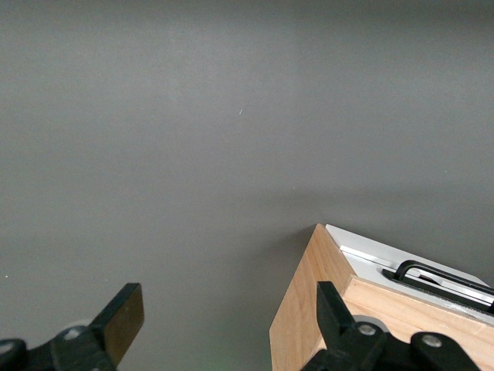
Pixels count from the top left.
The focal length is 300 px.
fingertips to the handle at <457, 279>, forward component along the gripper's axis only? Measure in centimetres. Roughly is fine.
26

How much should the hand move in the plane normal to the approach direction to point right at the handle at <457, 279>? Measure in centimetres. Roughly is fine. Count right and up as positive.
(+31, -9)

